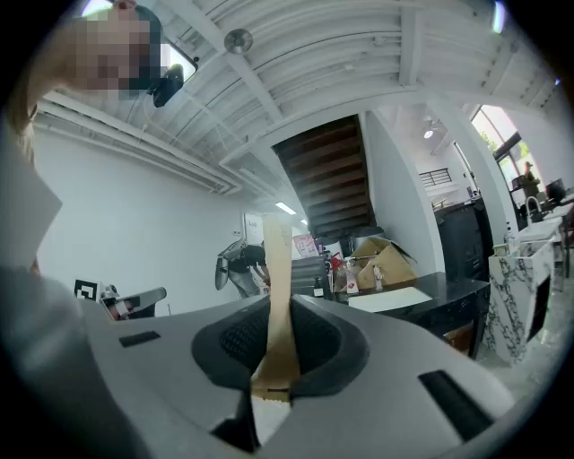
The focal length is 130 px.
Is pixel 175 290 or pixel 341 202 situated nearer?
pixel 175 290

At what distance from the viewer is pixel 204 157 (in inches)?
75.98

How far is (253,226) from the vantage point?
3374mm

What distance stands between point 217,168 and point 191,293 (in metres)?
2.049

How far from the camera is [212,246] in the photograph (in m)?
2.200

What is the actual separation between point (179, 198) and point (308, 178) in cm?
214.2

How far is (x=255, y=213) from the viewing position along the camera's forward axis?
11.739 feet

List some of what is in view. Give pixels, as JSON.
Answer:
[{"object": "pack", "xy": [276, 288]}]

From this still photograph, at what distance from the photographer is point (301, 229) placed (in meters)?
4.880

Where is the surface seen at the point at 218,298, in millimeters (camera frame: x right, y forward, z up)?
(-1115, 2010, -1199)

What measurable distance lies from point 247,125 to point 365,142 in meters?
1.735

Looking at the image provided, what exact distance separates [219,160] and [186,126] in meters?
0.794

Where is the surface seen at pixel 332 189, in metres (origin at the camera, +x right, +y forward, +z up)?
(0.902, 2.435, 0.728)

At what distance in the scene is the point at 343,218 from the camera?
2.797m

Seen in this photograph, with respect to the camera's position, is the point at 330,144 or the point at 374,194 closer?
the point at 330,144

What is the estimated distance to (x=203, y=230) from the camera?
2.122 metres

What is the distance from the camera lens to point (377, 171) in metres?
1.803

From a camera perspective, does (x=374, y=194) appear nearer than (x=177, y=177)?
No
